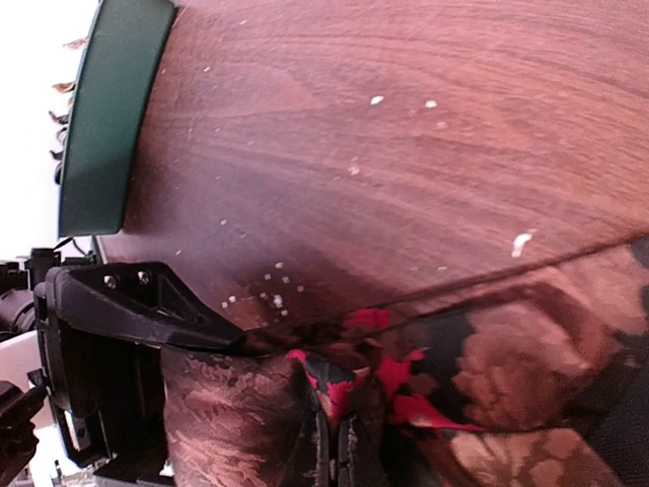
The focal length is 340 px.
Can you tell me whether pixel (x=367, y=42) or pixel (x=514, y=376) is closer to the camera? Pixel (x=514, y=376).
What's the distance between pixel (x=405, y=297) and pixel (x=286, y=93) (cm)? About 10.4 centimetres.
Where along the depth axis is pixel (x=101, y=474), counting from the camera (cm)? About 11.4 centimetres.
Say whether pixel (x=286, y=93) is located less than 29 centimetres from the camera that shot this. Yes.
Could you estimate how far pixel (x=75, y=372) is from the camera (cm)? About 11.9 centimetres.
Measure how far pixel (x=101, y=474) and pixel (x=75, y=372) are from each other. I need it in cm. About 5.3 centimetres.
